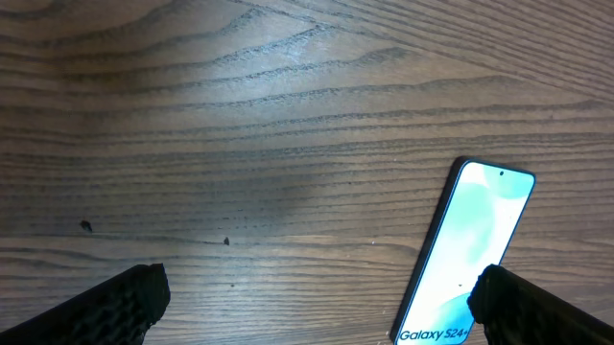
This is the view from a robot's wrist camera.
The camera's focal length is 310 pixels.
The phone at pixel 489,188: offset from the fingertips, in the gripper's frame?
Right by 12.9 cm / down by 3.3 cm / forward by 12.1 cm.
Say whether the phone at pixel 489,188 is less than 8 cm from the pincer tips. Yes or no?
No.
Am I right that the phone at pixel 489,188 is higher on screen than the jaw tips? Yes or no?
Yes.
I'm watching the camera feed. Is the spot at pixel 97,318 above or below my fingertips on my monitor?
Below.
